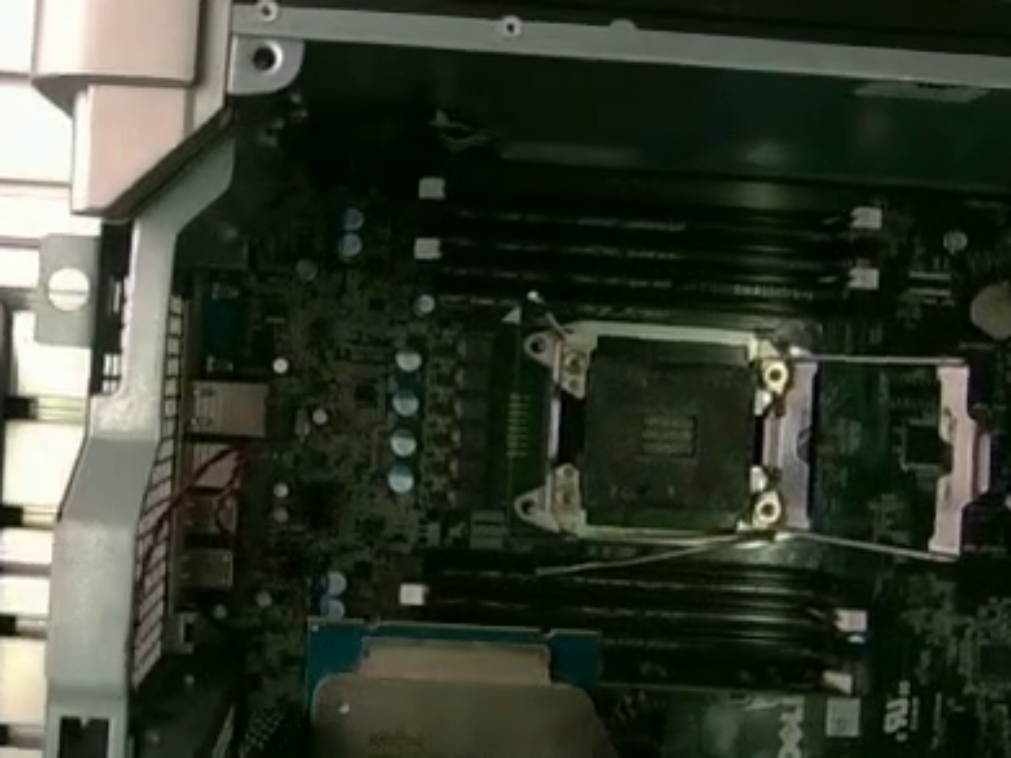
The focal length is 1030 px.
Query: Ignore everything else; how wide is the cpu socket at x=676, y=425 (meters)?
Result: 0.089
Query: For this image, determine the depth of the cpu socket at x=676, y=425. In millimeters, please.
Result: 356
